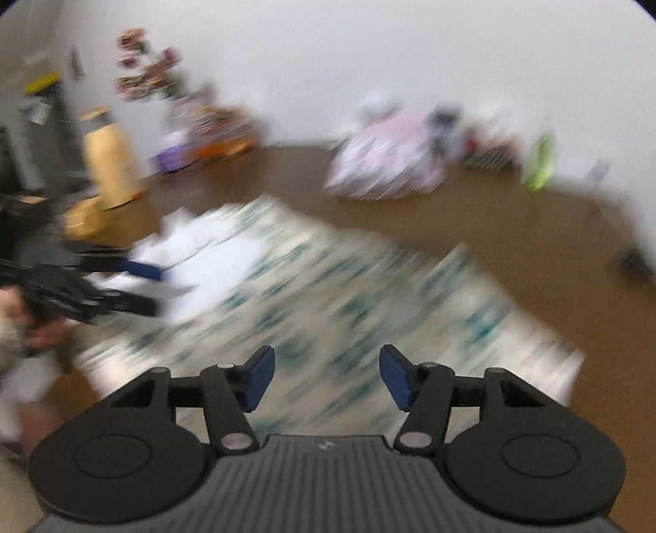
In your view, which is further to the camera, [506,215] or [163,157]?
[163,157]

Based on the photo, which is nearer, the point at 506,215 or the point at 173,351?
the point at 173,351

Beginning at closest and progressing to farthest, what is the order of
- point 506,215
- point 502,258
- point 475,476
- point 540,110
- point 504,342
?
point 475,476 → point 504,342 → point 502,258 → point 506,215 → point 540,110

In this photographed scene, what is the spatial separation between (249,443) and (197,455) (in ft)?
0.038

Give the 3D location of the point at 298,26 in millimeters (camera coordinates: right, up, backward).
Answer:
(-81, 638, -570)

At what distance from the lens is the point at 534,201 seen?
15.18 inches

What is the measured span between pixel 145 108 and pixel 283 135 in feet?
2.853

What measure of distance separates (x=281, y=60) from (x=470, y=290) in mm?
765

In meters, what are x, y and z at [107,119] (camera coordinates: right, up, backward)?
(-0.634, 0.459, -0.606)

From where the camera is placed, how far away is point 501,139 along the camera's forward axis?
47.5 cm

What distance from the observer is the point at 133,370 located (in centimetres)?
23.8

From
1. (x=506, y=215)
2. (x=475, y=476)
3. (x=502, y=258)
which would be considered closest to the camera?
(x=475, y=476)

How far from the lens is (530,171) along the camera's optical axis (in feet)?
1.434

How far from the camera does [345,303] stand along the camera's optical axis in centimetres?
26.3

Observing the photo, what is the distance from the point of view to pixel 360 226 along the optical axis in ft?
1.255

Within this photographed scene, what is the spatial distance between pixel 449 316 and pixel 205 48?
3.477 feet

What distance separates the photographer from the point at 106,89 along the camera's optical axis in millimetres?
1148

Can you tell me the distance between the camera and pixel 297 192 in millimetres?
495

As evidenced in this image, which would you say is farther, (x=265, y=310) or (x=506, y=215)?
(x=506, y=215)

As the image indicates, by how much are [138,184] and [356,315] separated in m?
0.835

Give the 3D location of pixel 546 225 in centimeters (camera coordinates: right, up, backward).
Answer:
(29.3, 7.5, -33.6)

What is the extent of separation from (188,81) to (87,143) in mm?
462

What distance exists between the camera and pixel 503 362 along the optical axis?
0.664ft
